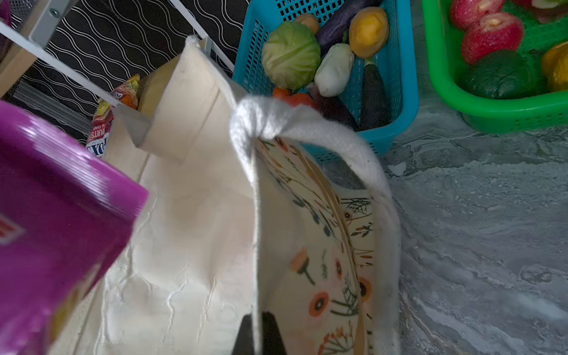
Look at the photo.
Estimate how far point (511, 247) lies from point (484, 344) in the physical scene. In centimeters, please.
Roughly 9.2 centimeters
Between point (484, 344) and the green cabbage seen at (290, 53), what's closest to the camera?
Point (484, 344)
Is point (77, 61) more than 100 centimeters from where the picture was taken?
No
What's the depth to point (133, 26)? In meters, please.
Roughly 0.546 meters
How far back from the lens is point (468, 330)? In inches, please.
Roughly 10.5 inches
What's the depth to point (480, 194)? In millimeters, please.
Roughly 307 millimeters
